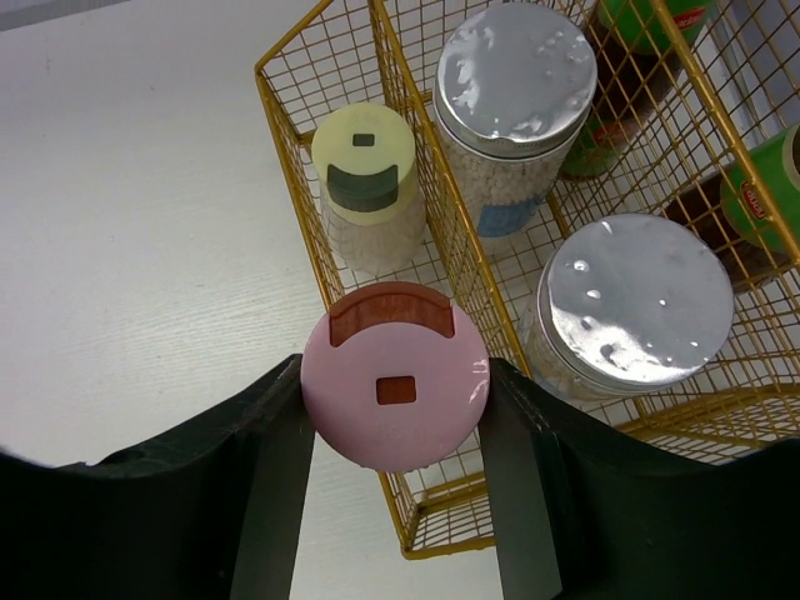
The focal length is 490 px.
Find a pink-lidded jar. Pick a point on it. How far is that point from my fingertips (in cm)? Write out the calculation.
Where the fingertips would meet: pixel (395, 367), depth ≈ 14.9 cm
Pink-lidded jar: pixel (395, 391), depth ≈ 11.9 cm
Forward = object depth - fingertip depth = 11.9 - 14.9 = -3.0 cm
Right of the fingertips ≈ 0.0 cm
Down from the fingertips ≈ 0.2 cm
Total distance = √(forward² + right² + down²) = √((-3.0)² + 0.0² + 0.2²) = 3.0 cm
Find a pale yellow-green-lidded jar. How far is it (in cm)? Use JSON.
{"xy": [364, 169], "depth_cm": 21.4}
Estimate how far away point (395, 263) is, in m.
0.300
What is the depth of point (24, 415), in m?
0.359
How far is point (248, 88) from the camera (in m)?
0.396
